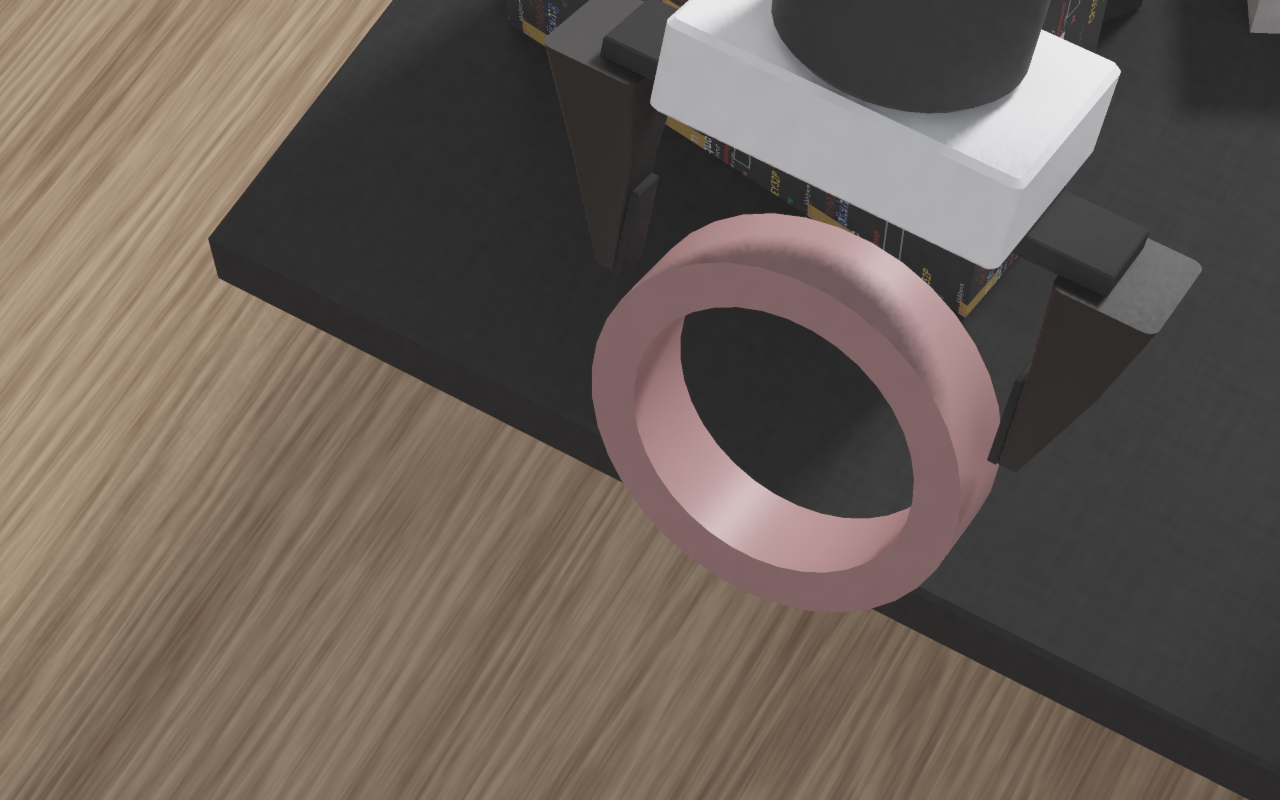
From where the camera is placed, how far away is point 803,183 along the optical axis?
94.7 centimetres

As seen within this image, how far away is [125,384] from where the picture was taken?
1.76 meters

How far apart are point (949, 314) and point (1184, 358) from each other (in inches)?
12.13

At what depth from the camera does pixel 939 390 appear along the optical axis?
2.081 ft

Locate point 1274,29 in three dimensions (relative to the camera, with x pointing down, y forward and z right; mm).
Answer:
(-134, 998, 230)

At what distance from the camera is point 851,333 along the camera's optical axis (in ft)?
2.08

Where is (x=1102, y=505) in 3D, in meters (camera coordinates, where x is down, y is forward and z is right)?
(0.035, 0.905, 0.152)

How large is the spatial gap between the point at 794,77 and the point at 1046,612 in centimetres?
34.7

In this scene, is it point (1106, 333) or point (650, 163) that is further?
point (650, 163)

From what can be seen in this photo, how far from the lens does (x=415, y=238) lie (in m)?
0.96

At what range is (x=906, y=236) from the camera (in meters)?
0.93

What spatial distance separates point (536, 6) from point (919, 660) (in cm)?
76.9

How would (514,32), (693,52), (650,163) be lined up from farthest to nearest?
1. (514,32)
2. (650,163)
3. (693,52)

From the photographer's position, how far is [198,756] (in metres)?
1.63

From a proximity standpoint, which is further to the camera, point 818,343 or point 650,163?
point 818,343

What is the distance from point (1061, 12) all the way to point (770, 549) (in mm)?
225

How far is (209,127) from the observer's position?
73.15 inches

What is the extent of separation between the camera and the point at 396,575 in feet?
5.55

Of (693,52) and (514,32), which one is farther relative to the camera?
(514,32)

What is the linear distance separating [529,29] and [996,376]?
0.21 meters

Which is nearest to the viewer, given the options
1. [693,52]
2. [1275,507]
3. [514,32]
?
[693,52]

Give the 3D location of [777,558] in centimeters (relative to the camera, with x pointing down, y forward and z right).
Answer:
(4.0, 68.9, 3.4)

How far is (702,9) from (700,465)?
0.15 m
